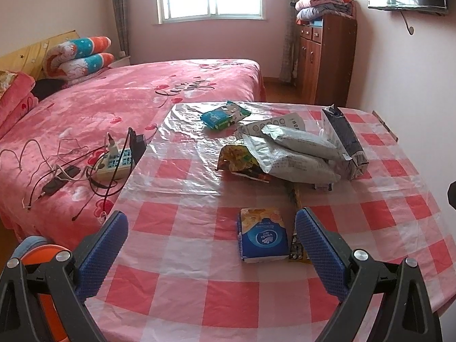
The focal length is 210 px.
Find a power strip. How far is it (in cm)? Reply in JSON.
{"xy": [105, 168], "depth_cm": 49.4}
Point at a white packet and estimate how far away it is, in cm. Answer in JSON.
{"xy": [279, 161], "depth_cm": 24.3}
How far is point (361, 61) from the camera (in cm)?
112.9
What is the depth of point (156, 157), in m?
0.394
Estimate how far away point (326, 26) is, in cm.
117.2
